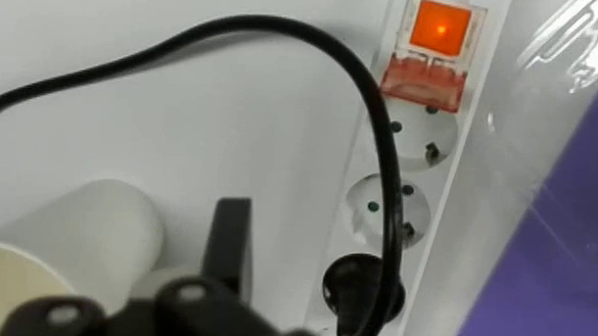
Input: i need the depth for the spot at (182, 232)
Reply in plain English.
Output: From the lens, the spot at (182, 232) is about 423 mm away.
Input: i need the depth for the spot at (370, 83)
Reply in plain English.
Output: From the lens, the spot at (370, 83) is about 290 mm away.
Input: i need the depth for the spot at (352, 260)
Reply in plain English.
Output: From the lens, the spot at (352, 260) is about 362 mm away.
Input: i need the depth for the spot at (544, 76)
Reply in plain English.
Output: From the lens, the spot at (544, 76) is about 347 mm away.
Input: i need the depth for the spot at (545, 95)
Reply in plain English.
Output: From the lens, the spot at (545, 95) is about 350 mm away.
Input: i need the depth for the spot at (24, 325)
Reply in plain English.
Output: From the lens, the spot at (24, 325) is about 108 mm away.
